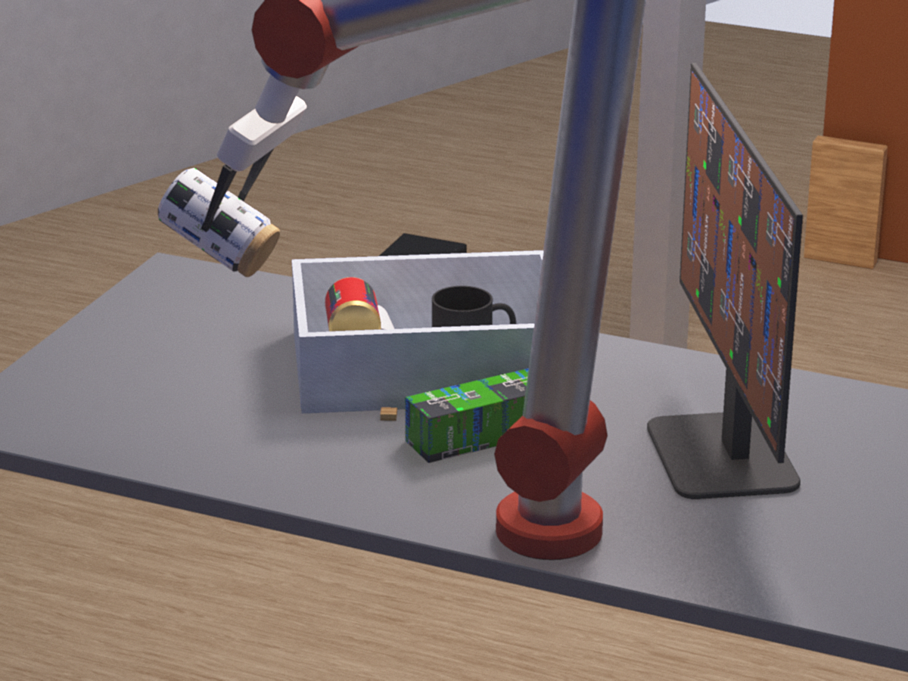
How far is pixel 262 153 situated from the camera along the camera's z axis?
2.945 m

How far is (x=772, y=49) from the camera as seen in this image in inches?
297.59

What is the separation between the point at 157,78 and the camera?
253.48 inches

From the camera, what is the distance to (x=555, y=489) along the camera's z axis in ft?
9.477

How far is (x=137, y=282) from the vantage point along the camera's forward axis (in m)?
3.672

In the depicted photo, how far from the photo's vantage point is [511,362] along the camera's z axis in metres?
3.280

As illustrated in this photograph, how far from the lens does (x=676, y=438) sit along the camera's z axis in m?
3.202

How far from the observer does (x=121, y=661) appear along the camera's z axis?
4.396m

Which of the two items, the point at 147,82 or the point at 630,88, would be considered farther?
the point at 147,82

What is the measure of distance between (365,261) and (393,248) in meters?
1.561

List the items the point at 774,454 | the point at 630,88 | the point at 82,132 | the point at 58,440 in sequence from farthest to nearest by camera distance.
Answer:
the point at 82,132, the point at 58,440, the point at 774,454, the point at 630,88

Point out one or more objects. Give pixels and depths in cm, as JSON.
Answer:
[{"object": "jar", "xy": [229, 226], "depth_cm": 300.1}, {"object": "block", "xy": [388, 414], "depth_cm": 325.8}]

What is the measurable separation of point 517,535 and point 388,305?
66.4 centimetres

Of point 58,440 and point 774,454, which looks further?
point 58,440

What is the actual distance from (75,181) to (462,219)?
3.475 ft

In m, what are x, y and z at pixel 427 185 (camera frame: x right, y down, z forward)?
(-0.073, -0.432, 6.512)

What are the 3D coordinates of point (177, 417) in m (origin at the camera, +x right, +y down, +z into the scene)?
(-0.386, 0.107, 3.270)

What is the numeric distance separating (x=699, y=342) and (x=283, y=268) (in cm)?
110.8
